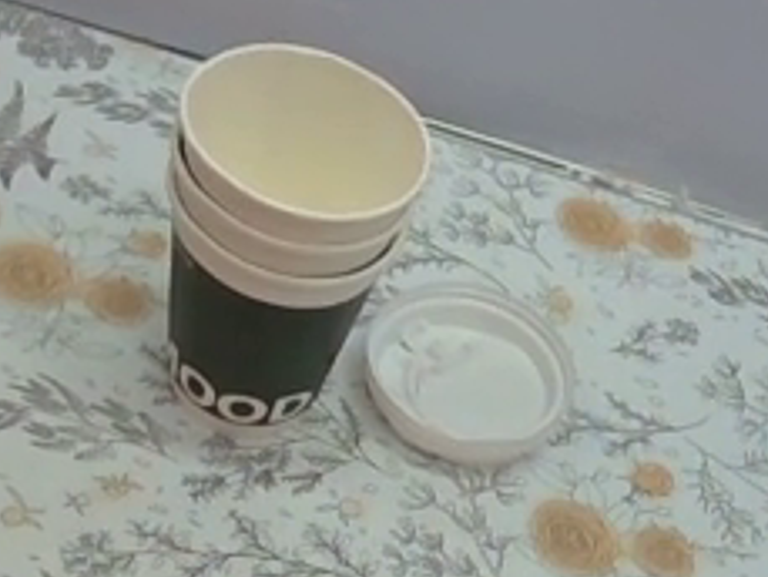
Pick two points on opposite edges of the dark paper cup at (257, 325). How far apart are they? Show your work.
Actual size ≈ 6.8 cm
Opposite edges: (168, 303), (340, 346)
Apparent size = √((340 - 168)² + (346 - 303)²) = 177 px
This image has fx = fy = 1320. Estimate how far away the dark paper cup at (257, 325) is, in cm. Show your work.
Distance from the camera = focal length × actual size / apparent size = 1320 × 6.8 / 177 = 50.7 cm
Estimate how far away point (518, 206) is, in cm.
68.0
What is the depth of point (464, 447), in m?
0.561
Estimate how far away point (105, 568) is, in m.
0.499
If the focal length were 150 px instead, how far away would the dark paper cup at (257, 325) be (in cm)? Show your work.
Distance from the camera = focal length × actual size / apparent size = 150 × 6.8 / 177 = 5.8 cm
